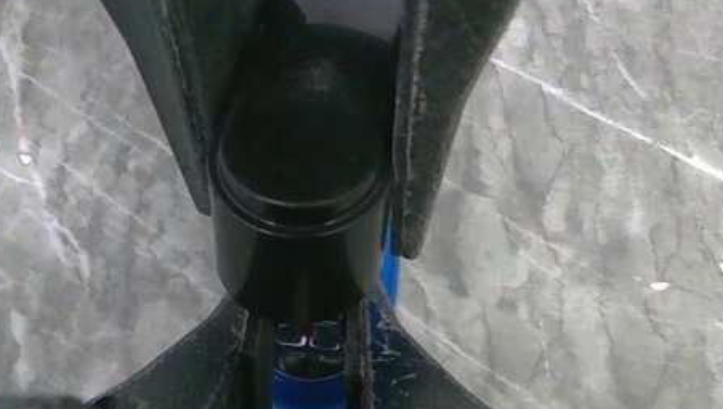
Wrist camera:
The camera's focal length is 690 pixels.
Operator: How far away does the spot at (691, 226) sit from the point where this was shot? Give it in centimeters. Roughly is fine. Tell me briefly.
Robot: 18 cm from the camera.
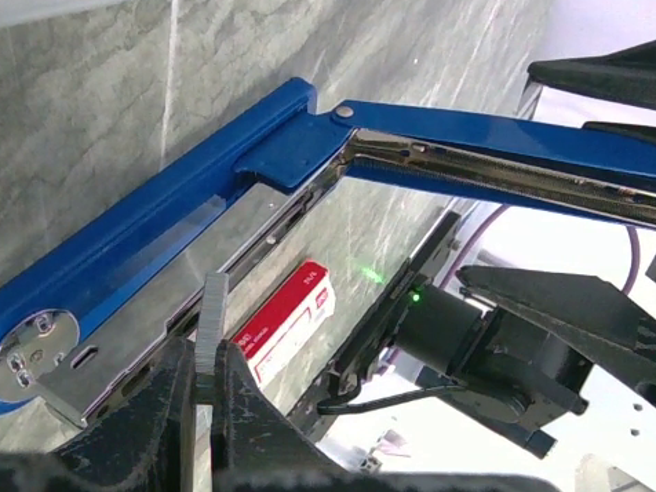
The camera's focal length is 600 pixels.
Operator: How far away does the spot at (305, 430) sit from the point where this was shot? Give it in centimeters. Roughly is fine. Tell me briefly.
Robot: 47 cm from the camera.
